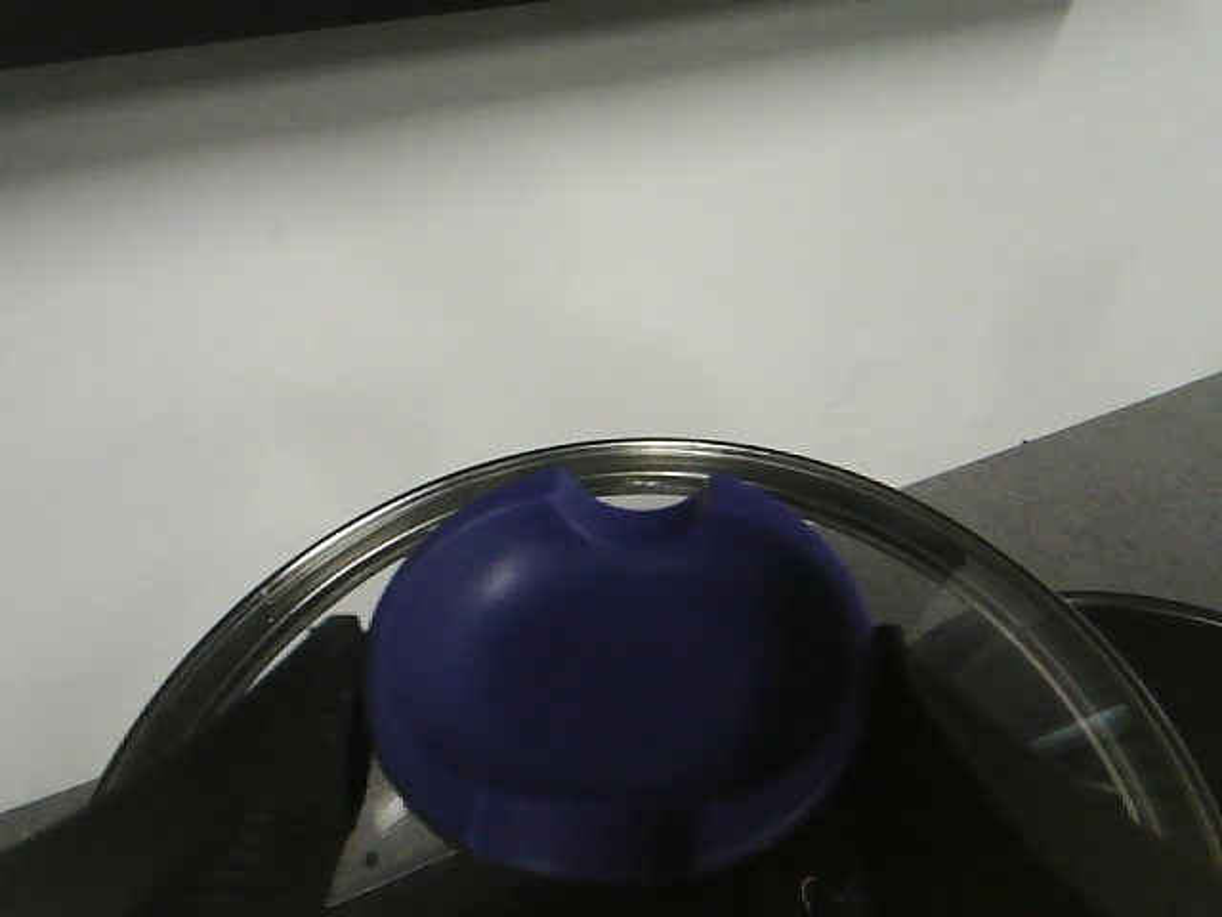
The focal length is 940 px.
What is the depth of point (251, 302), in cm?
32.8
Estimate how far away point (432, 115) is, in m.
0.324
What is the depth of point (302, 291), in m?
0.335
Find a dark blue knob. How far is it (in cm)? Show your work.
Pixel: (617, 692)
Edges: (371, 667), (861, 685)
Size in pixels = √((861 - 371)² + (685 - 667)²) = 490 px
True size ≈ 5.5 cm
Distance = focal length · true size / size in pixels = 940 · 5.5 / 490 = 10.6 cm
